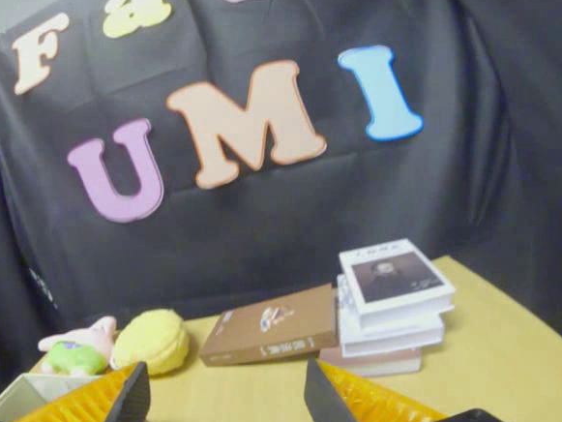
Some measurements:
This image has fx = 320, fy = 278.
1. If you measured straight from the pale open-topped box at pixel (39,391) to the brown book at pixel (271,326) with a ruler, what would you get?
42.8 centimetres
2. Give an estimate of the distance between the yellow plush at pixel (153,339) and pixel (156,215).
46.7 centimetres
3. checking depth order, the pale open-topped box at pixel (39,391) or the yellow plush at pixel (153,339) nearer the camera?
The pale open-topped box
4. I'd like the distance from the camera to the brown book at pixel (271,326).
55.1 centimetres
